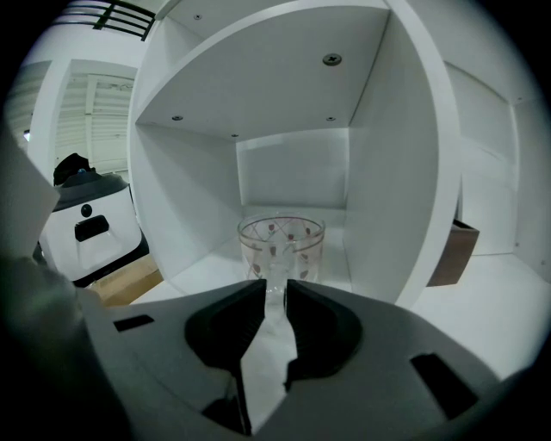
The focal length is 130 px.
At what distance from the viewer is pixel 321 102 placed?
0.403 ft

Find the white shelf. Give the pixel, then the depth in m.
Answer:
(200,269), 0.198 m

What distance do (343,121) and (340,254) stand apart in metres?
0.227

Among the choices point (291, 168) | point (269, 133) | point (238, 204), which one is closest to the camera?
point (269, 133)

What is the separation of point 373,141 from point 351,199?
12.6cm

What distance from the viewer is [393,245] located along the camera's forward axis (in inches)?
2.50

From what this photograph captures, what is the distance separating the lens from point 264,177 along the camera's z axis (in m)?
0.316

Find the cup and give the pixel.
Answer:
(281, 247)

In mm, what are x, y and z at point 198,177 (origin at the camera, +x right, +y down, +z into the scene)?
(-139, -72, 207)

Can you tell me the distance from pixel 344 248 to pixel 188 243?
280mm

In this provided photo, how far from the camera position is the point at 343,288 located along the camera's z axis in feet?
0.482

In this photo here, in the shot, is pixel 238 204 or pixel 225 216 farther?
pixel 238 204

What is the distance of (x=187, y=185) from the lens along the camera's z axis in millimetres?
188

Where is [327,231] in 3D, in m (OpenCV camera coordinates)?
(0.112, 0.028, 0.274)

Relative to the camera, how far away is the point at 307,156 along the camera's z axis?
267mm

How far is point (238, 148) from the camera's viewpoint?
318 mm

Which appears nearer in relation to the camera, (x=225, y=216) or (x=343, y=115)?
(x=343, y=115)

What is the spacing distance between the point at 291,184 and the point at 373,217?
21.6 cm

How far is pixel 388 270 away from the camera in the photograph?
0.065 m
